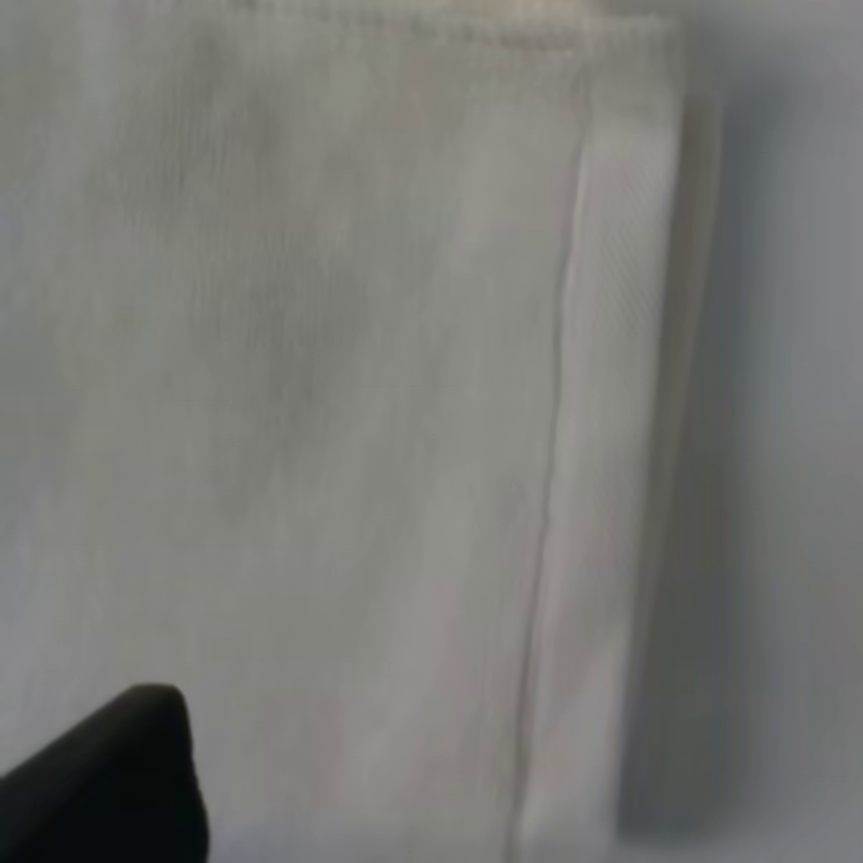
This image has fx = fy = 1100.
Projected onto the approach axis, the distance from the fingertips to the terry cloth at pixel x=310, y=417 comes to 3.9 inches.
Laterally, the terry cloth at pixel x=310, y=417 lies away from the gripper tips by 2.0 inches to the left.
